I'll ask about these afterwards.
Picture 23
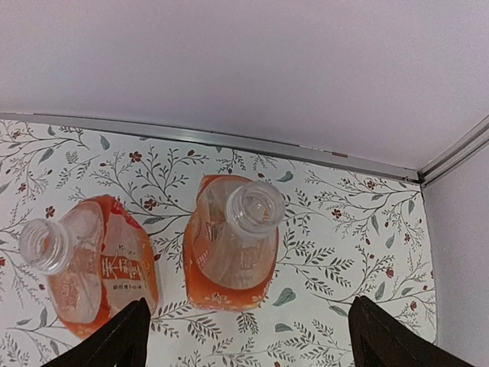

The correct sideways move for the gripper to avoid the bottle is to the right.
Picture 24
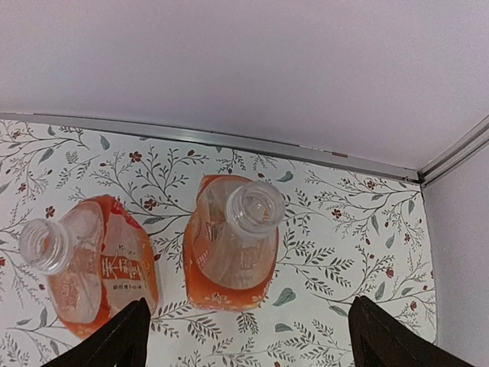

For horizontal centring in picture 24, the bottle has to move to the right.
